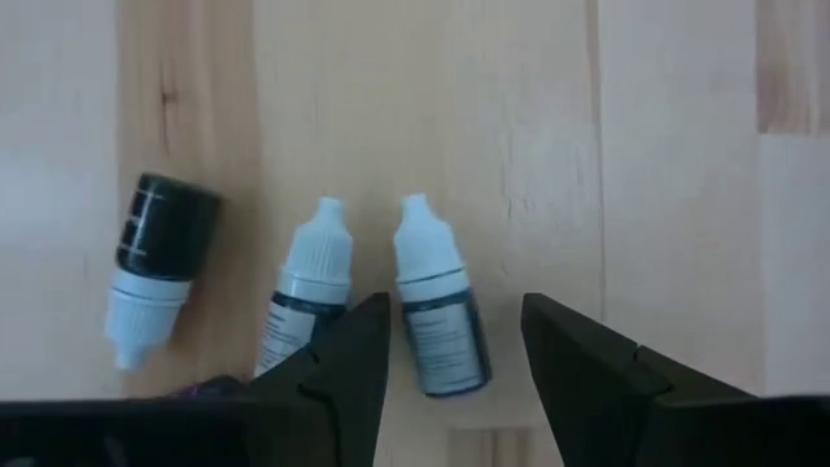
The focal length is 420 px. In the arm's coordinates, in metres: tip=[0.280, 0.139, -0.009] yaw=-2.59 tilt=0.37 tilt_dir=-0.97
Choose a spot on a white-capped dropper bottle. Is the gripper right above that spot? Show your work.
White-capped dropper bottle: at (309, 299)
Spot straight below the gripper: (457, 308)
Gap right in the image ≈ -0.035 m
Gap up in the image ≈ 0.004 m
Image right, in the arm's axes = (cos(yaw), sin(yaw)) = (cos(-2.59), sin(-2.59)) = (-0.852, -0.524)
Image up, in the arm's axes = (-sin(yaw), cos(yaw)) = (0.524, -0.852)
Move = gap right × image right + gap up × image up = -0.035 × (-0.852, -0.524) + 0.004 × (0.524, -0.852) = (0.032, 0.015) m
Goal = tip + move = (0.280, 0.139) + (0.032, 0.015) = (0.312, 0.154) m
Length of the move = √(0.032² + 0.015²) = 0.035 m
Lined up (within 0.02 m)? 0.035 ≥ 0.02, so no
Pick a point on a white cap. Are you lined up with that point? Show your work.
White cap: at (428, 254)
Spot straight below the gripper: (457, 308)
Gap right in the image ≈ -0.008 m
Gap up in the image ≈ 0.014 m
Image right, in the arm's axes = (cos(yaw), sin(yaw)) = (cos(-2.59), sin(-2.59)) = (-0.852, -0.524)
Image up, in the arm's axes = (-sin(yaw), cos(yaw)) = (0.524, -0.852)
Move = gap right × image right + gap up × image up = -0.008 × (-0.852, -0.524) + 0.014 × (0.524, -0.852) = (0.014, -0.008) m
Goal = tip + move = (0.280, 0.139) + (0.014, -0.008) = (0.294, 0.131) m
Length of the move = √(0.014² + (-0.008)²) = 0.016 m
Lined up (within 0.02 m)? 0.016 < 0.02, so yes
